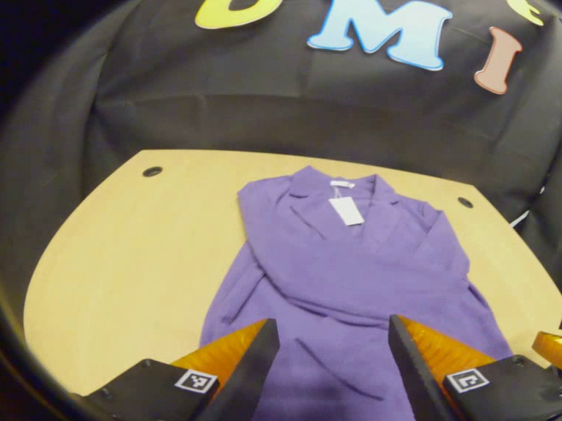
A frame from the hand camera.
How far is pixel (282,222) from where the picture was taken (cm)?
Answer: Approximately 37.8 cm
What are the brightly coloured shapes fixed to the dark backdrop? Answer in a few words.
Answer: Cut-out letters
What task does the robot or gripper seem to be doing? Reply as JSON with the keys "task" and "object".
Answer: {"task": "folding or handling clothing", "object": "purple garment"}
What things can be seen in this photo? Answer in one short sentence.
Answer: A purple garment with a white tag lies on a pale table, with gripper fingers in front and colourful letters on a dark sheet behind.
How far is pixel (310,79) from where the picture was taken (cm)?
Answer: Approximately 57.1 cm
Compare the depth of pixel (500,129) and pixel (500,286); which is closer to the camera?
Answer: Pixel (500,286)
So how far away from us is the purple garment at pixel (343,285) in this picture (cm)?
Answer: Approximately 26.5 cm
